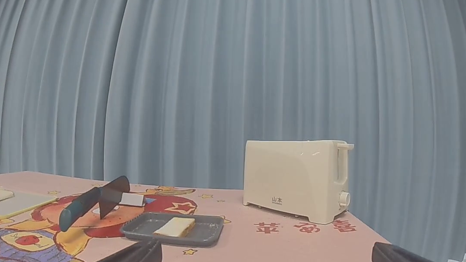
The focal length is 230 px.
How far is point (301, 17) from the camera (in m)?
1.266
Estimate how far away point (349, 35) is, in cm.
126.4
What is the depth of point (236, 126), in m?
1.216
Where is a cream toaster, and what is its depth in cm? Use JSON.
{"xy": [301, 179], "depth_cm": 43.8}
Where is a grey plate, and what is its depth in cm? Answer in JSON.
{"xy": [206, 230], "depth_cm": 35.4}
